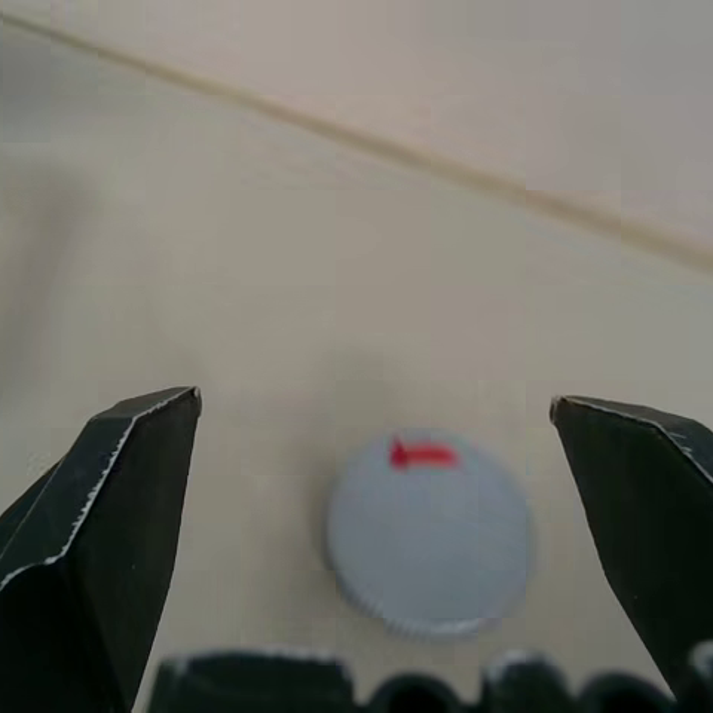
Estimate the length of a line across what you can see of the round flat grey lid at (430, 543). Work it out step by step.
Real size ≈ 5.4 cm
Opposite edges: (430, 431), (430, 635)
Apparent size = 635 − 431 = 204 px
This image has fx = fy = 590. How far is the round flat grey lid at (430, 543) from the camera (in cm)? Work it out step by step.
Depth = focal length × real size / apparent size = 590 × 5.4 / 204 = 15.6 cm
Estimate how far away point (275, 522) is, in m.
0.150
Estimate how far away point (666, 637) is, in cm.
7.2
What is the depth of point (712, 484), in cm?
6.5
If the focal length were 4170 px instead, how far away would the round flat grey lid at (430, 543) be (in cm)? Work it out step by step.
Depth = focal length × real size / apparent size = 4170 × 5.4 / 204 = 110.4 cm
